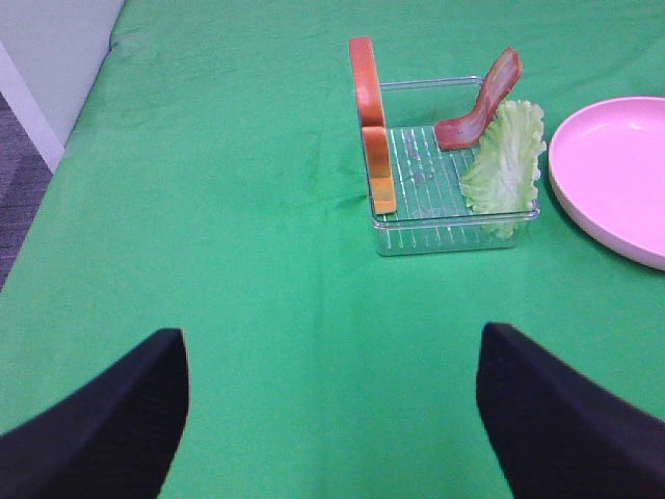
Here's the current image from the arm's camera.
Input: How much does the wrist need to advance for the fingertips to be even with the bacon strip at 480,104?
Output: Roughly 42.0 cm
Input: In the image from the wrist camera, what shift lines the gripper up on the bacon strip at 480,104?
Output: Right: 15.6 cm, up: 0.4 cm
